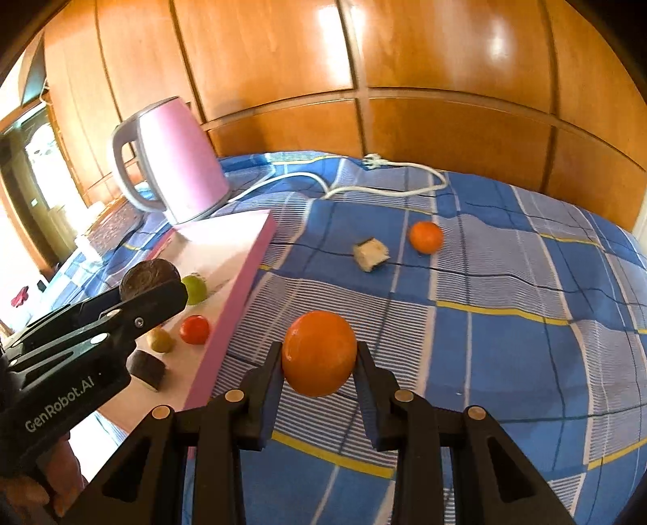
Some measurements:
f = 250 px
1. distance camera the surface at (x=383, y=355)
Measure in inches. No need to be exact. Digits only.
7
2. Checking: how far is the surface at (x=147, y=156) from my camera right now, in inches? No need to be exact. Digits only.
12
3. Which has the lower depth value, the surface at (x=380, y=471) or the surface at (x=164, y=241)?
surface at (x=380, y=471)
4. How far is the surface at (x=304, y=388) from where the picture was taken, in inches? No need to be exact. Digits only.
4
5. Tell me if the surface at (x=319, y=115) is beyond 23 inches from the camera.
no
6. how far between the surface at (x=369, y=373) and the surface at (x=380, y=471)
Measure in inches. No need to be exact. Digits only.
4
7. How far away from the viewer does the surface at (x=369, y=373) sit, in inches? No need to be exact. Digits only.
4
